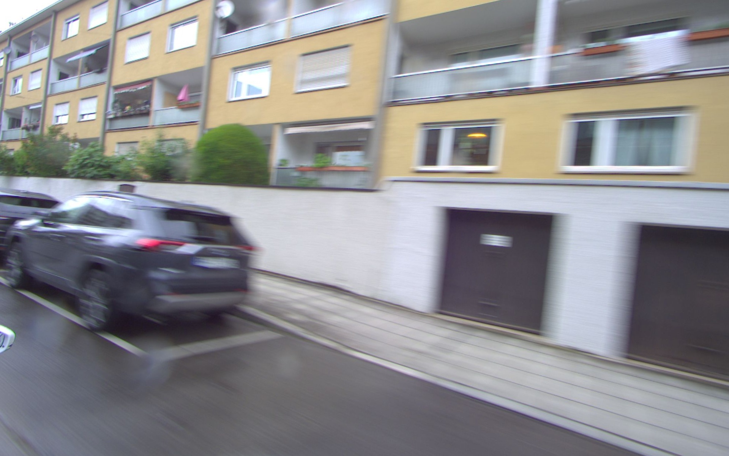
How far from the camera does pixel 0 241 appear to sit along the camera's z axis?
7.21 m

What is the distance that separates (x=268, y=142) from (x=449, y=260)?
463 inches

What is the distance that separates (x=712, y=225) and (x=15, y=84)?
143 feet

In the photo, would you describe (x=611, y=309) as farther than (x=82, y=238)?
Yes

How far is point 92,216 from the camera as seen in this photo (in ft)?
16.7

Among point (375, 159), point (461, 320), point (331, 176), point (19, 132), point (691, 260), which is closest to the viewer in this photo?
point (691, 260)

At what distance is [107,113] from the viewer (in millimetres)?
21430

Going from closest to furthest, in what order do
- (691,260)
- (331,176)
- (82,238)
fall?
(82,238) < (691,260) < (331,176)

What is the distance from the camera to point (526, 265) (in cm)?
676

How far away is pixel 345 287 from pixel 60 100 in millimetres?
27928

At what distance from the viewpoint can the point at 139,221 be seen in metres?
4.60

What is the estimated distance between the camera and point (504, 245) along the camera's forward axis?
6948 mm

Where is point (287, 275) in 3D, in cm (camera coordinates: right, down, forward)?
(-196, 89, 939)

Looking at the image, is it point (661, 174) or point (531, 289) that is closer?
point (531, 289)

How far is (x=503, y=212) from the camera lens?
22.3 feet

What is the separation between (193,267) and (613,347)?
620 centimetres

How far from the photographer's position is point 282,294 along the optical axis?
306 inches

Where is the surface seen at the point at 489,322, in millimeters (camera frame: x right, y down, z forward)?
(2308, 1520, 7022)

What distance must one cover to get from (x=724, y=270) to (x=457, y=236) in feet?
13.0

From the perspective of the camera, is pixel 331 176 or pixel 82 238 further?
pixel 331 176

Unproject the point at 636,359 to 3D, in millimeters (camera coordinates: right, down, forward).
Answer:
(4211, 1815, 5833)

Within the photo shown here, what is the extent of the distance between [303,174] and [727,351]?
38.9ft

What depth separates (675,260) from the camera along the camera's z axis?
18.7 feet
